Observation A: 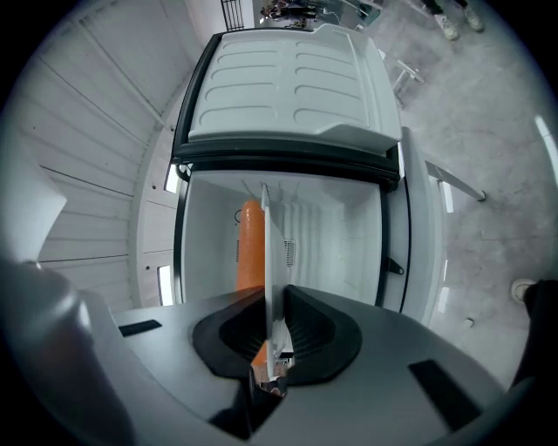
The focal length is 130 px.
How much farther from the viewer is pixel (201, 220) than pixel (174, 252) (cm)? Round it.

Close to 6 cm.

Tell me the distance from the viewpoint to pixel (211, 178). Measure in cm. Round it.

The depth is 25 cm.

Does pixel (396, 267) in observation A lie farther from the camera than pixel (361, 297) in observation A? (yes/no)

No

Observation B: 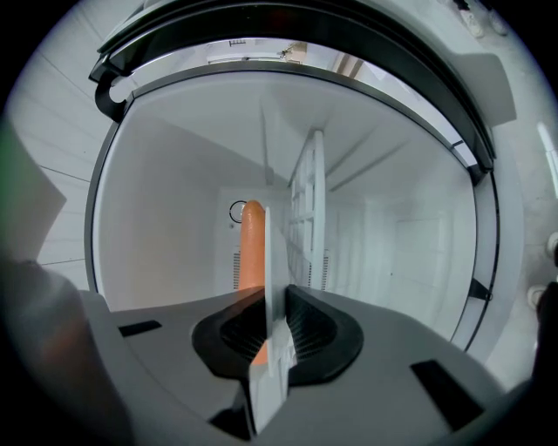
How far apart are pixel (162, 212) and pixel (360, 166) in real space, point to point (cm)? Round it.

23 cm

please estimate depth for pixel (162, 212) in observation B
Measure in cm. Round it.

Roughly 11 cm.

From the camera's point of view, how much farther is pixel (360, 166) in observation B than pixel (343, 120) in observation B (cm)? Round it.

Estimated 6 cm.

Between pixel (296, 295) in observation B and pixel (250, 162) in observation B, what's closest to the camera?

The nearer one is pixel (296, 295) in observation B.

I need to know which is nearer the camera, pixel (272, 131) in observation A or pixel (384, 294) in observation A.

Pixel (272, 131) in observation A sits closer.

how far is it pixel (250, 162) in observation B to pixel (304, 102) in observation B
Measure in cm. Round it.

Roughly 10 cm in a straight line.

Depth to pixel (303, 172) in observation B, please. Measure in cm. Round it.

It's roughly 14 cm from the lens.

